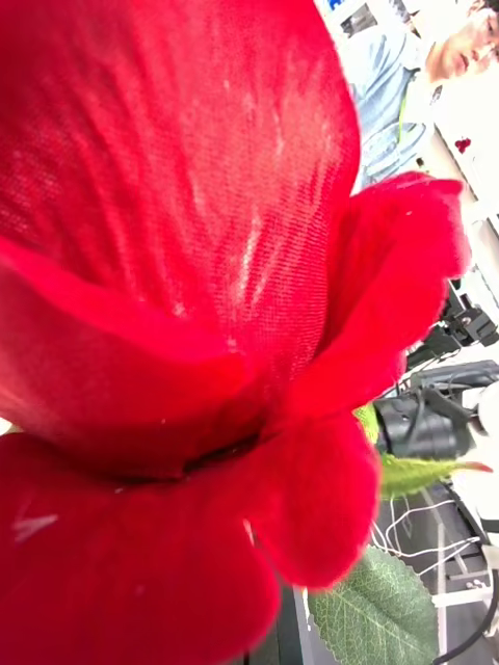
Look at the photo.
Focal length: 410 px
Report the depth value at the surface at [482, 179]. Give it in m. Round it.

approximately 3.9 m

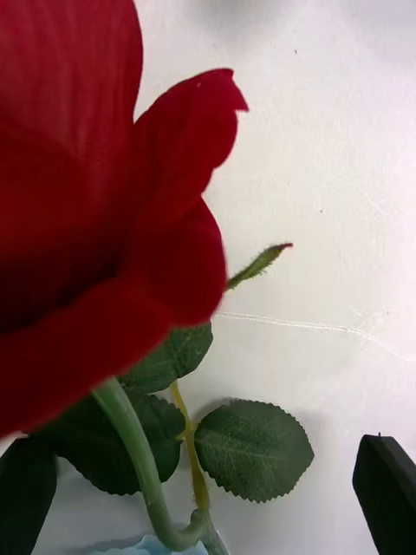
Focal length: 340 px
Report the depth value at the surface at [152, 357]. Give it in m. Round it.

approximately 0.1 m

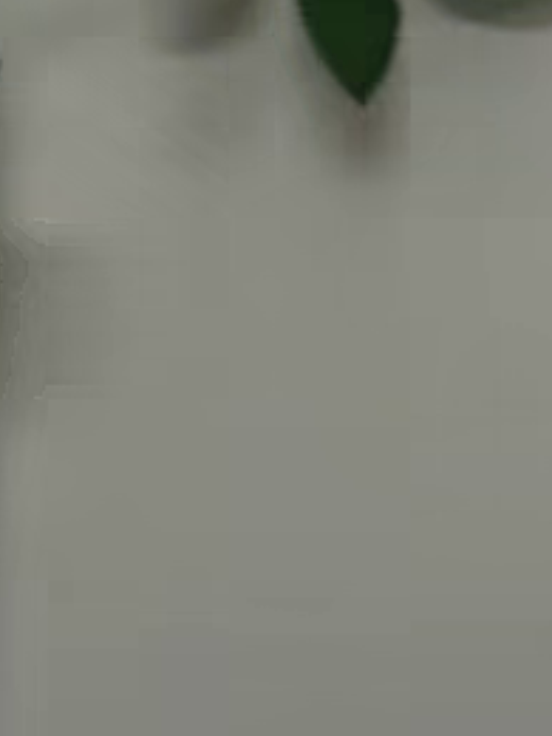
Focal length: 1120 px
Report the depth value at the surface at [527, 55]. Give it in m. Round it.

approximately 0.3 m

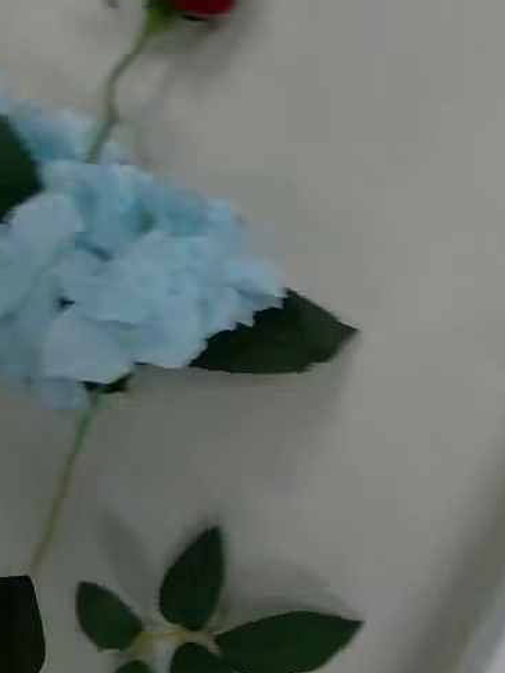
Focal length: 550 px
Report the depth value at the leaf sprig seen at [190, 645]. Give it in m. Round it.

approximately 0.3 m

